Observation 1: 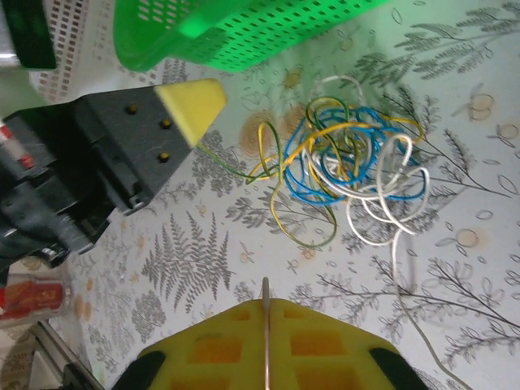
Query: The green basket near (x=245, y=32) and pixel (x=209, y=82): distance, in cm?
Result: 6.7 centimetres
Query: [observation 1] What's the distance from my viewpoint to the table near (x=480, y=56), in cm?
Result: 16.3 centimetres
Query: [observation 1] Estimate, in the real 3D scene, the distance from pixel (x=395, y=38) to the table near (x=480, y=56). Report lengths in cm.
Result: 5.2 centimetres
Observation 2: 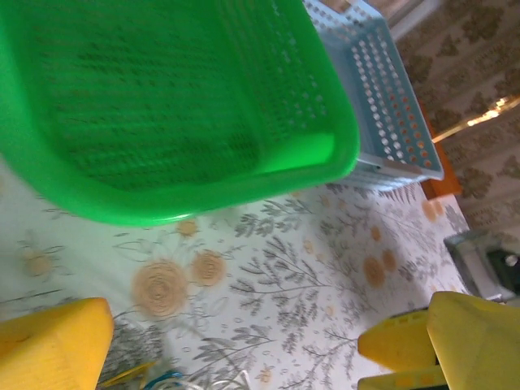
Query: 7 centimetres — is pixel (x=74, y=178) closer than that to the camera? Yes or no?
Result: no
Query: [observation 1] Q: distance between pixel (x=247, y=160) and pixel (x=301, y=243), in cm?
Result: 9.0 centimetres
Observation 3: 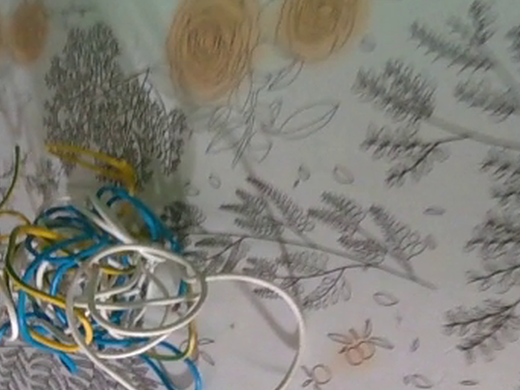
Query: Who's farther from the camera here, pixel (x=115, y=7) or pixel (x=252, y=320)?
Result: pixel (x=115, y=7)
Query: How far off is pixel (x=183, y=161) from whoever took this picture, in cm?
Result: 20.7 centimetres
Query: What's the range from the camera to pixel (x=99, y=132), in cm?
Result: 23.4 centimetres
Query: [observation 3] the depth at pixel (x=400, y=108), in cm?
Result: 16.0 centimetres
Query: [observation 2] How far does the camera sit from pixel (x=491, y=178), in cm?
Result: 62.5 centimetres
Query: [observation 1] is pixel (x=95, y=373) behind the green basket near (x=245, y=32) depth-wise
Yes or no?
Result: yes
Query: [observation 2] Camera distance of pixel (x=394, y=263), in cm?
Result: 41.5 centimetres
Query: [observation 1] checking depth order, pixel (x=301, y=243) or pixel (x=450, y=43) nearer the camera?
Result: pixel (x=450, y=43)
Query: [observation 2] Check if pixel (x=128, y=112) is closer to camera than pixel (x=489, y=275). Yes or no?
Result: no
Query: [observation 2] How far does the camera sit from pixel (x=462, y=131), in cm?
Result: 65.6 centimetres
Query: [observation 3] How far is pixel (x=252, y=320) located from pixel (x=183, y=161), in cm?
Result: 6.0 centimetres
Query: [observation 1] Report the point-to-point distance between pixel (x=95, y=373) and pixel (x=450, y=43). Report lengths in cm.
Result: 52.5 centimetres
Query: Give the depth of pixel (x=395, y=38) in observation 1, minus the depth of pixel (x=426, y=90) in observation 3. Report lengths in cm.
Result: 4.1 centimetres
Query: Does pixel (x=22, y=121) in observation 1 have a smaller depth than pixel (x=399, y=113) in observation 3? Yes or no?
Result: yes
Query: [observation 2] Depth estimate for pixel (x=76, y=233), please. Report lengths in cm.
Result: 21.2 centimetres
